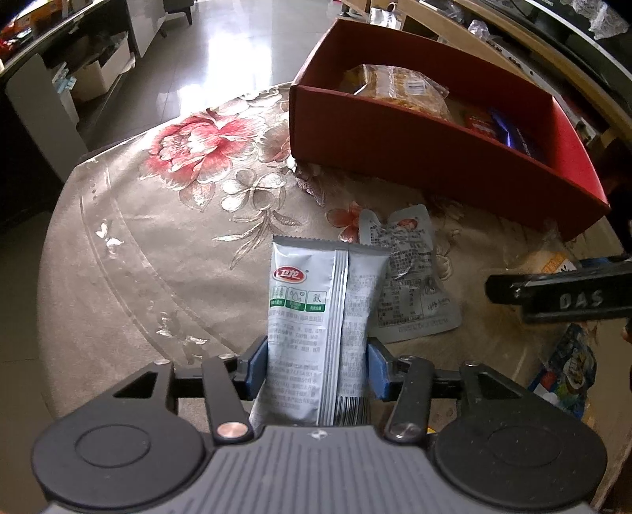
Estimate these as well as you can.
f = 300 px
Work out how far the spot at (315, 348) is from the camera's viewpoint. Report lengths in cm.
From the viewpoint of this photo, the spot at (315, 348) is 13.5 cm away.
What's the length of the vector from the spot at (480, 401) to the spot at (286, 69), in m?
Going straight from the spot at (480, 401) to the spot at (286, 69) covers 1.000 m.
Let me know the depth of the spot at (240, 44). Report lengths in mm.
The camera is separated from the spot at (240, 44) by 866 mm.
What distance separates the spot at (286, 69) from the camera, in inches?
Relative to the camera, the spot at (286, 69) sits at a depth of 30.5 in.
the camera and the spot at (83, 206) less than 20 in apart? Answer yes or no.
Yes
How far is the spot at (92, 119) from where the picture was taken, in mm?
Measured from the camera, the spot at (92, 119) is 443 mm away.
